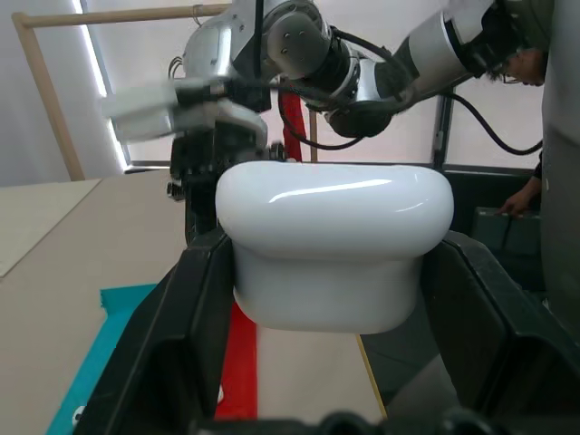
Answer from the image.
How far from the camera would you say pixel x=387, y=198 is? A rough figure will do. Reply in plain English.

From the viewpoint of this photo, pixel x=387, y=198 is 0.08 m away.

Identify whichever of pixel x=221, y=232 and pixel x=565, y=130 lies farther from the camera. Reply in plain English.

Of pixel x=221, y=232 and pixel x=565, y=130, the one sitting further away is pixel x=565, y=130.

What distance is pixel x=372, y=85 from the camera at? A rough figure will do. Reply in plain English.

The range from the camera to pixel x=372, y=85 is 0.34 m.

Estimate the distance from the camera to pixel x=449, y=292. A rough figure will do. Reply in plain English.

As far as I can tell, pixel x=449, y=292 is 0.08 m from the camera.

